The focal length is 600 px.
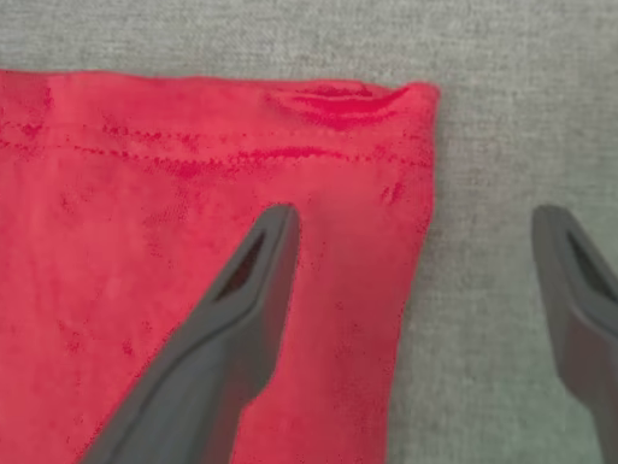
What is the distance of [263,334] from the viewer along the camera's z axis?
0.090 m

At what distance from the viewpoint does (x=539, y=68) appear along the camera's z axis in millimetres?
124

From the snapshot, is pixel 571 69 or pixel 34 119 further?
pixel 34 119

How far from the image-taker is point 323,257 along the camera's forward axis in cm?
12.9

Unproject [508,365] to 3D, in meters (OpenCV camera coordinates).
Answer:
(0.040, 0.027, 0.116)

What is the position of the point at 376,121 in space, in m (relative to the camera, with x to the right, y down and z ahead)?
(0.015, -0.025, 0.130)

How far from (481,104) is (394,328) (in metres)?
0.053

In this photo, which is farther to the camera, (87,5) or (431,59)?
(87,5)

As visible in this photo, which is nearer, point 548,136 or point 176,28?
point 548,136

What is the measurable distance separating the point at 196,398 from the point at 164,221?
2.74 inches

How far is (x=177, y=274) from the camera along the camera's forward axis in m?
0.137

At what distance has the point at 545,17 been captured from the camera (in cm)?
12.6

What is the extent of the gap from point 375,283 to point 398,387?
22 mm

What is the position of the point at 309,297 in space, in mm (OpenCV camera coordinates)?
(0, 14, 129)

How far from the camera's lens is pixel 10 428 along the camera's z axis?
0.140 metres

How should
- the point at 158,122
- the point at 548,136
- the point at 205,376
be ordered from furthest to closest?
the point at 158,122 → the point at 548,136 → the point at 205,376

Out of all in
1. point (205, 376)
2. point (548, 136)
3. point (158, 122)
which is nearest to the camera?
point (205, 376)

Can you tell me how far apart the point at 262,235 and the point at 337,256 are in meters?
0.031

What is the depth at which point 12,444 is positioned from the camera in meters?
0.139

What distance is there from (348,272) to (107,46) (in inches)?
3.28

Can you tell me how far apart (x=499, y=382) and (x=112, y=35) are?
0.403ft

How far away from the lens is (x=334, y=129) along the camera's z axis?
13.1cm

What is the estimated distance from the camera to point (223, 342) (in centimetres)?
8.3
